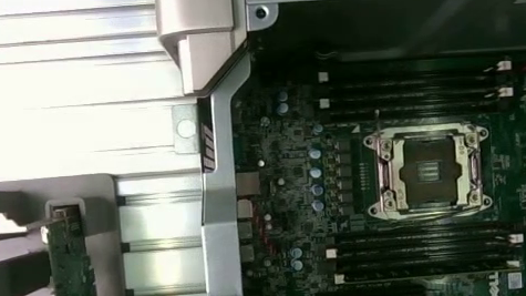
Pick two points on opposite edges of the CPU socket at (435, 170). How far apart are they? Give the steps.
True span ~ 8.3 cm
Edges: (377, 174), (479, 167)
Span in pixels = sqrt((479 - 377)**2 + (174 - 167)**2) = 102 px
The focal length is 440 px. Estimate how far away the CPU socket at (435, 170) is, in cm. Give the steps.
Distance from the camera = focal length * true span / span in pixels = 440 * 8.3 / 102 = 35.8 cm
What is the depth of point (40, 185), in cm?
36.1
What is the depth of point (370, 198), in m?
0.350
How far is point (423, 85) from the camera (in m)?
0.347
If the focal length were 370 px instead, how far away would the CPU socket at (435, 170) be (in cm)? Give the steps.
Distance from the camera = focal length * true span / span in pixels = 370 * 8.3 / 102 = 30.1 cm
